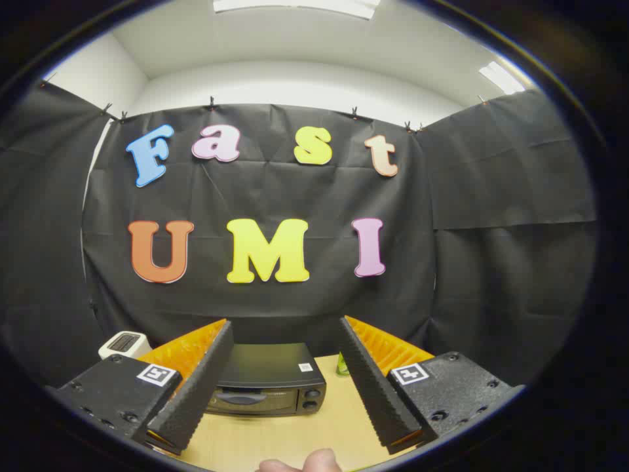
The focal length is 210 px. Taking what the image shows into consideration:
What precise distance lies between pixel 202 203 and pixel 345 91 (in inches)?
50.43

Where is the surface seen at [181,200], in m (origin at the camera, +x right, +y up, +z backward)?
(-0.581, 0.191, -0.811)

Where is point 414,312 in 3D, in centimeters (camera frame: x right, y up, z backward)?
(57.0, -47.2, -103.3)

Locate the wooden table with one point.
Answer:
(281, 436)

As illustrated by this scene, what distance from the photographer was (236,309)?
0.786 meters

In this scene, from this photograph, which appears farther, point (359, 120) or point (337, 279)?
point (359, 120)

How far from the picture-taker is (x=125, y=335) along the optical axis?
42.6 cm

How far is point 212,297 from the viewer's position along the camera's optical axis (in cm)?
76.9

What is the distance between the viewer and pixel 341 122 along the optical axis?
113.3cm

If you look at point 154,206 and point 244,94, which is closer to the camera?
point 154,206

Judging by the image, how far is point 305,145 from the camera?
1.036 meters

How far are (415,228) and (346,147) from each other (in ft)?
2.116

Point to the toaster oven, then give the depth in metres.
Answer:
[268,381], 0.367 metres

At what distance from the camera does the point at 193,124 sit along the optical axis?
853mm

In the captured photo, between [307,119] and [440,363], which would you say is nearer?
[440,363]

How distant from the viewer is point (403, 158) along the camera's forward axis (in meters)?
1.187

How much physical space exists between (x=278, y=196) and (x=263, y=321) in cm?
63.2

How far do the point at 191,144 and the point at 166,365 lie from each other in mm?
1118

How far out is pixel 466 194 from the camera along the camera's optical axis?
2.984ft

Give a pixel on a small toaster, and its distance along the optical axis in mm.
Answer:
(123, 343), 382 mm
